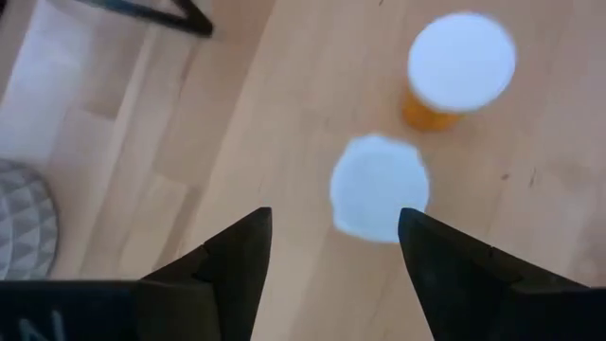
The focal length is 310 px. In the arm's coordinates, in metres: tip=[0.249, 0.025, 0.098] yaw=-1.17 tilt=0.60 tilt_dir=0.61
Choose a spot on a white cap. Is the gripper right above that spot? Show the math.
White cap: at (461, 56)
Going straight down, the gripper lands at: (342, 236)
Gap right in the image ≈ 0.058 m
Gap up in the image ≈ 0.075 m
Image right, in the arm's axes = (cos(yaw), sin(yaw)) = (cos(-1.17), sin(-1.17)) = (0.390, -0.921)
Image up, in the arm's axes = (-sin(yaw), cos(yaw)) = (0.921, 0.390)
Move = gap right × image right + gap up × image up = 0.058 × (0.390, -0.921) + 0.075 × (0.921, 0.390) = (0.092, -0.024) m
Goal = tip + move = (0.249, 0.025) + (0.092, -0.024) = (0.341, 0.001) m
Length of the move = √(0.092² + (-0.024)²) = 0.095 m
Lined up (within 0.02 m)? 0.095 ≥ 0.02, so no
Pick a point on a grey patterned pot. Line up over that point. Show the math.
Grey patterned pot: at (28, 214)
Going straight down, the gripper lands at: (342, 236)
Gap right in the image ≈ -0.225 m
Gap up in the image ≈ 0.016 m
Image right, in the arm's axes = (cos(yaw), sin(yaw)) = (cos(-1.17), sin(-1.17)) = (0.390, -0.921)
Image up, in the arm's axes = (-sin(yaw), cos(yaw)) = (0.921, 0.390)
Move = gap right × image right + gap up × image up = -0.225 × (0.390, -0.921) + 0.016 × (0.921, 0.390) = (-0.073, 0.213) m
Goal = tip + move = (0.249, 0.025) + (-0.073, 0.213) = (0.176, 0.238) m
Length of the move = √((-0.073)² + 0.213²) = 0.225 m
Lined up already (within 0.02 m)? 0.225 ≥ 0.02, so no
